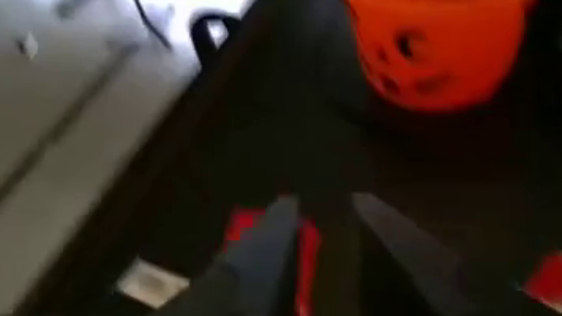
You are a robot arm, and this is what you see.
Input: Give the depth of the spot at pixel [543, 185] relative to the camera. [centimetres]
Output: 42.6 centimetres
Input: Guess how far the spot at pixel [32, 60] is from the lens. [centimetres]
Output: 250.0 centimetres
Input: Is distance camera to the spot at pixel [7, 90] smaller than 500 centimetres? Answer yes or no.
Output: Yes
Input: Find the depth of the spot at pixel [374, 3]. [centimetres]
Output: 42.1 centimetres
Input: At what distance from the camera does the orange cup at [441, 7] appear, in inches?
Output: 15.6 inches
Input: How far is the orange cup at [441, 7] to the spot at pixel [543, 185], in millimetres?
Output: 171 millimetres
